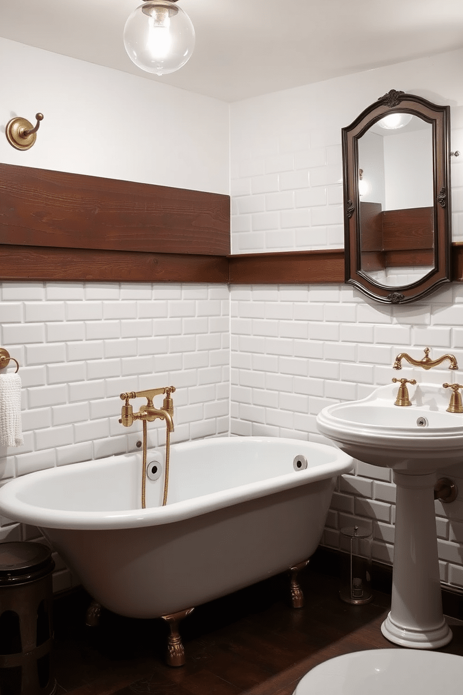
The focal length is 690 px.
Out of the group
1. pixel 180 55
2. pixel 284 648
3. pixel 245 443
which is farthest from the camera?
pixel 245 443

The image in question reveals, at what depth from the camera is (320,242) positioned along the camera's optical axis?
3646mm

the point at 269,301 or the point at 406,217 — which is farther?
the point at 269,301

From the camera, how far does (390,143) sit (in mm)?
3255

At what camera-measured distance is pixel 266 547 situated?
303 cm

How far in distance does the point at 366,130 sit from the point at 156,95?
1.12 m

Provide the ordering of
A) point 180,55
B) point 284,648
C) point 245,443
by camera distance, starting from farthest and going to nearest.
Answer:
point 245,443, point 284,648, point 180,55

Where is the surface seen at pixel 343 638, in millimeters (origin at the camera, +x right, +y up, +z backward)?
(477, -1235, -2981)

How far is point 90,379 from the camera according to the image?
340 cm

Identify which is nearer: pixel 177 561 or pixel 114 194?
pixel 177 561

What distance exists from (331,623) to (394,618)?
0.98 feet

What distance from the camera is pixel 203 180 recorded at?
12.8 feet

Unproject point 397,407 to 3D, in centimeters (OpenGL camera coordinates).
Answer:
(78, -28, -326)

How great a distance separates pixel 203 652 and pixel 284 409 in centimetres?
143

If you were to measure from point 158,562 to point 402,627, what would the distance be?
110cm

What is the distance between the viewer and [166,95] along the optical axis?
3657mm

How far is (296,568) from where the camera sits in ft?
10.8

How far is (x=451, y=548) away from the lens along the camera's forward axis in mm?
3211

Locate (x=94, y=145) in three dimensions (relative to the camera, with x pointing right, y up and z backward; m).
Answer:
(-0.67, 0.98, -3.33)

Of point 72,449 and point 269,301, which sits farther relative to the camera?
point 269,301

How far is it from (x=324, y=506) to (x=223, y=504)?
721 millimetres

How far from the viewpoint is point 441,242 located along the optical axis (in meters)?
3.11

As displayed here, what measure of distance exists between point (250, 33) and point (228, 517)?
6.66 feet
